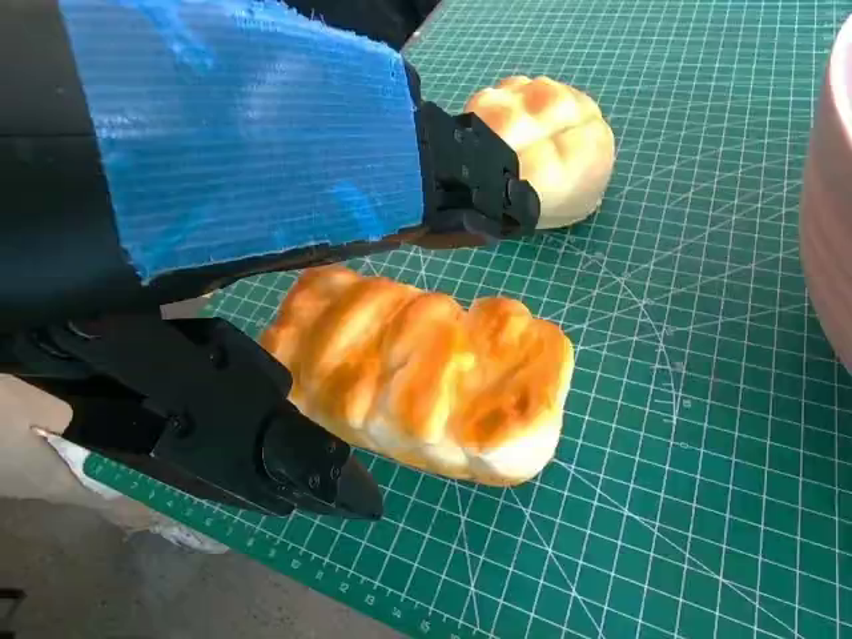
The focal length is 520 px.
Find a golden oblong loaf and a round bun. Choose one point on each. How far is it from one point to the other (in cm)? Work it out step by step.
Golden oblong loaf: at (426, 378), depth: about 16.0 cm
Round bun: at (553, 140), depth: about 22.0 cm
Difference in the image plane: about 10.9 cm
Depth difference = 22.0 - 16.0 = 6.0 cm
Distance = sqrt(difference in the image plane^2 + depth difference^2) = sqrt(10.9^2 + 6.0^2) = 12.4 cm
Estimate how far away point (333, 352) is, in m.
0.171
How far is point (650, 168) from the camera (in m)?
0.258
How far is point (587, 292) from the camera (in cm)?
22.0
